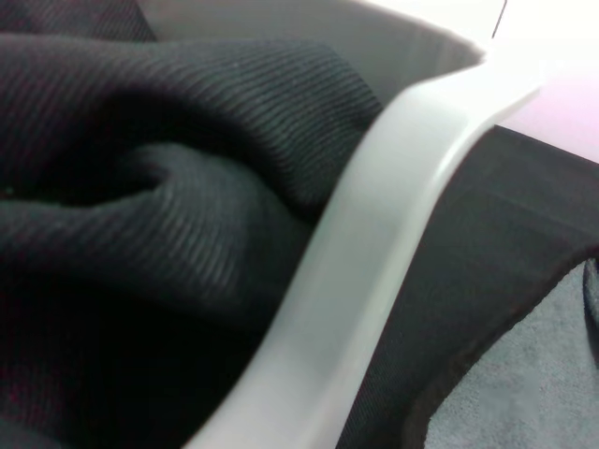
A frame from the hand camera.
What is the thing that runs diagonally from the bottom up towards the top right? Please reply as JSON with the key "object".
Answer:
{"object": "curved, smooth white bar"}
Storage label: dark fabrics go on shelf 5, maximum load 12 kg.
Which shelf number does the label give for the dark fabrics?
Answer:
The label says shelf 5.
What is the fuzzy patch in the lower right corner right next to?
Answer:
Smooth black fabric
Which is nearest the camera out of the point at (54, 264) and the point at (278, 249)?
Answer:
It's the point at (54, 264).
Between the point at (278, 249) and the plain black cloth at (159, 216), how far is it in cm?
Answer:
Straight line: 2.6 cm.
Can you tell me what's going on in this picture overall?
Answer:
This is a close-up of dark fabric, with a bunched-up ribbed piece on the left and a smoother black piece on the right. A curved, smooth white bar crosses in front of them, and a fuzzy grey patch of fabric shows at the lower right. The top right of the view is very bright.
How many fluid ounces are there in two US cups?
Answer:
16 fluid ounces
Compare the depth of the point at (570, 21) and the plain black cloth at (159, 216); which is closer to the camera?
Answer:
I'd say the plain black cloth at (159, 216).
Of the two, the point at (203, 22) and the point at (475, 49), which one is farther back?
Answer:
The point at (203, 22) is deeper.
